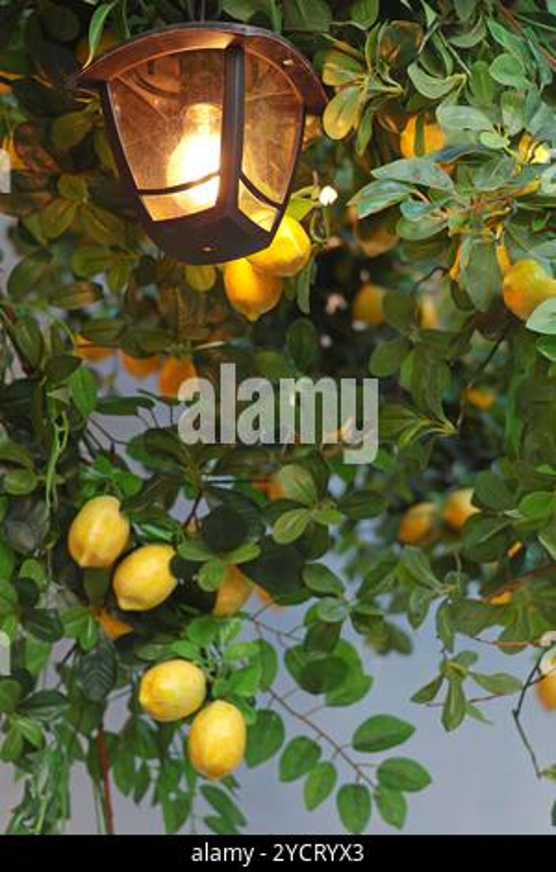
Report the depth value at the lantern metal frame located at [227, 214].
About 182.5 cm.
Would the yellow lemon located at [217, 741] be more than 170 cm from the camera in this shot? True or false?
True.
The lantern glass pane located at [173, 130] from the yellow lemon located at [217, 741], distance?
About 60.1 cm.
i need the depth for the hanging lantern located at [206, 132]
About 185.7 cm.
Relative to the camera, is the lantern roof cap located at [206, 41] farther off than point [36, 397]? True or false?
False.
